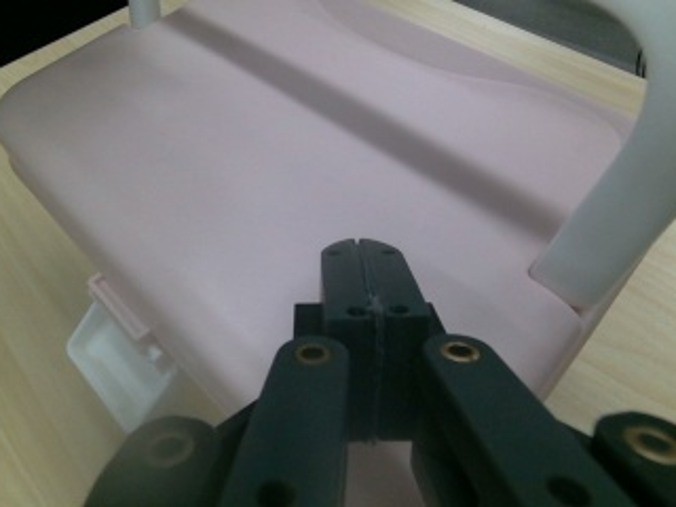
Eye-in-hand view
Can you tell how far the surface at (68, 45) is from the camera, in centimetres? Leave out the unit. 46.0
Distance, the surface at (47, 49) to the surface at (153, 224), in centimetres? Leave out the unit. 46.8
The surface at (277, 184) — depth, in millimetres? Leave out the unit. 133
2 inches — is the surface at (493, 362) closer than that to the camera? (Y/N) N
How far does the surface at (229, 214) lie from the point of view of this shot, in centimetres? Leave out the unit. 12.3
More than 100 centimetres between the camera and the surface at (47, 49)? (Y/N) N
